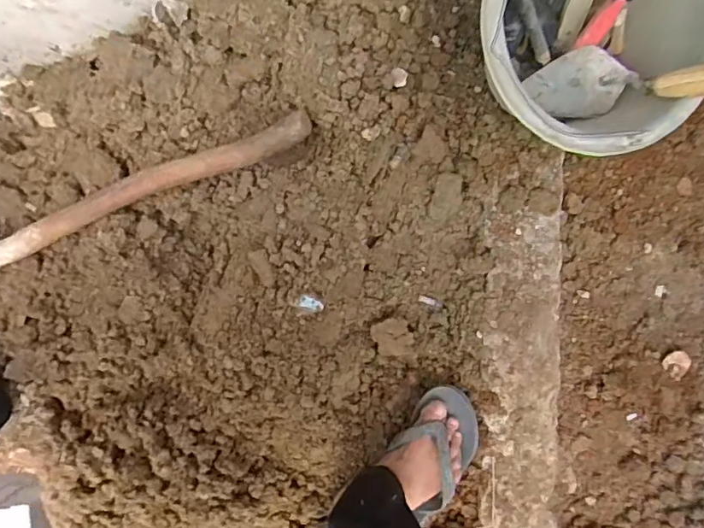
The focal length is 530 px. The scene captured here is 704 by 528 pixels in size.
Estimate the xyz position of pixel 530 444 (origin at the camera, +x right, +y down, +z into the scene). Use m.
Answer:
(0.242, 0.243, 0.698)

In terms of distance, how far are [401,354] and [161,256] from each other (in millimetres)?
408

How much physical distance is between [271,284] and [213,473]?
0.269 metres

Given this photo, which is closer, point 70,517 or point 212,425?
point 212,425

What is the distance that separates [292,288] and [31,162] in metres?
0.572

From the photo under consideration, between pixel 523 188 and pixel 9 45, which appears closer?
pixel 523 188

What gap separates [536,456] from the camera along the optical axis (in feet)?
2.290

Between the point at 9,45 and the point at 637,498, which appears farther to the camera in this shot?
the point at 9,45

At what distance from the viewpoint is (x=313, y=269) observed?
688 mm

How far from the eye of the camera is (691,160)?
26.58 inches

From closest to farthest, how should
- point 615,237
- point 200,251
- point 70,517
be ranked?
point 615,237 → point 200,251 → point 70,517

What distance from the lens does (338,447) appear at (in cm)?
75.5

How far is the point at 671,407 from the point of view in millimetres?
690

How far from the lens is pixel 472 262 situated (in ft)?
2.216

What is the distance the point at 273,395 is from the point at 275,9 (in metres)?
0.497

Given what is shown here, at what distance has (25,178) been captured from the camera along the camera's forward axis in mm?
947

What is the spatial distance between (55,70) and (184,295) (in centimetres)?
41.3

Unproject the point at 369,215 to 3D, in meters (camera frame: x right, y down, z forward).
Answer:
(0.023, -0.061, 0.661)

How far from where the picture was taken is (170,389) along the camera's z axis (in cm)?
83.2

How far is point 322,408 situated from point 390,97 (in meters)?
0.428

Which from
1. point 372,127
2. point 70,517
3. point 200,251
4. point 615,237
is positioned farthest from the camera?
point 70,517

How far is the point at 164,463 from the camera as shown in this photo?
75.9 cm

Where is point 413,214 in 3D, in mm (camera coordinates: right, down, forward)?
(81, -64, 685)
